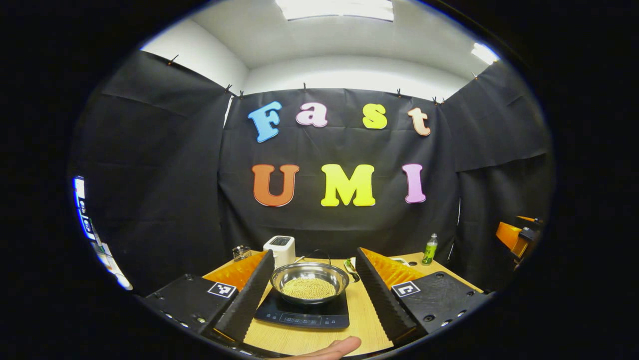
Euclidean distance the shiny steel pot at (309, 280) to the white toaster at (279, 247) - 23cm
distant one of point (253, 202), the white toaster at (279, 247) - Point (253, 202)
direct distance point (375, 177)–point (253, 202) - 85cm
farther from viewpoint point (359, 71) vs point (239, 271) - Point (359, 71)
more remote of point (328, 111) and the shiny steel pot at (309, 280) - Point (328, 111)
